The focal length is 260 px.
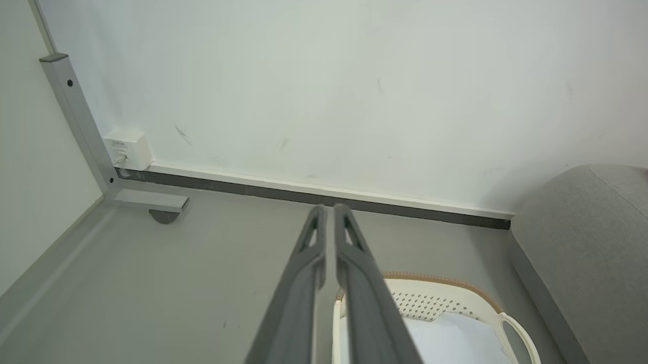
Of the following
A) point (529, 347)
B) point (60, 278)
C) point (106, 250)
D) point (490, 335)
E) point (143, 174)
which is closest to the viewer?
point (529, 347)

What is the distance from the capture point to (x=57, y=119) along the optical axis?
448 millimetres

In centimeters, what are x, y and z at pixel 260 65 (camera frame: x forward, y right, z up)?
(55.9, -13.6, 25.2)

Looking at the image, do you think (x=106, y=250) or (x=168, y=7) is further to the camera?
(x=106, y=250)

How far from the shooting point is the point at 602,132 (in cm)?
60.9

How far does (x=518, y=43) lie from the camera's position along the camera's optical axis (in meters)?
0.510

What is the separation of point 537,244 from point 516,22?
1.561ft

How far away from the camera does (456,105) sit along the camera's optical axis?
0.592m

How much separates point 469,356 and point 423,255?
11.02 inches

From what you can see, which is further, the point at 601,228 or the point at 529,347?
the point at 601,228

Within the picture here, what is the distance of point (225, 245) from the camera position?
2.043ft

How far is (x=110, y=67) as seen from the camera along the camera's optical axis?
0.571 metres

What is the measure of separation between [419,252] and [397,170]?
23.6 centimetres

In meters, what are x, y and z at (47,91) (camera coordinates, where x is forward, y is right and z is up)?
(0.422, -0.479, 0.157)

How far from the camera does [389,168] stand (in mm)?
708

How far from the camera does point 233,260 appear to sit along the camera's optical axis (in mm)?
594

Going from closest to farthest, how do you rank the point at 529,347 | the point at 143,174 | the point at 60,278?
the point at 529,347 < the point at 60,278 < the point at 143,174

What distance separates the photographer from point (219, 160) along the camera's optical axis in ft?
2.330

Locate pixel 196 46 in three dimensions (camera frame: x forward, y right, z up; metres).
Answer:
(0.541, -0.269, 0.287)

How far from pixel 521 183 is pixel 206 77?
876mm

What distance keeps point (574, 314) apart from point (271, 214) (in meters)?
0.705

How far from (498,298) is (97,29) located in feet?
3.621

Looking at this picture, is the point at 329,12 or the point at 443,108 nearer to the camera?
the point at 329,12
